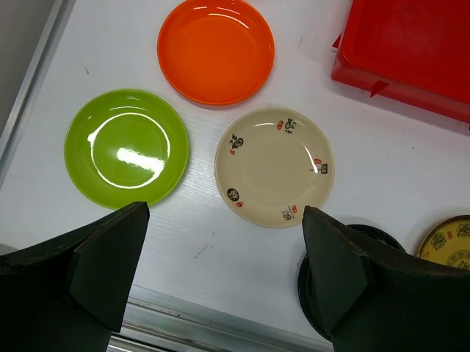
To move the yellow patterned plate at x=446, y=246 away from the middle of the image, do I slide it left or right? right
The green plate at x=126, y=149 would vanish from the frame earliest under a pan in which direction, left or right? right
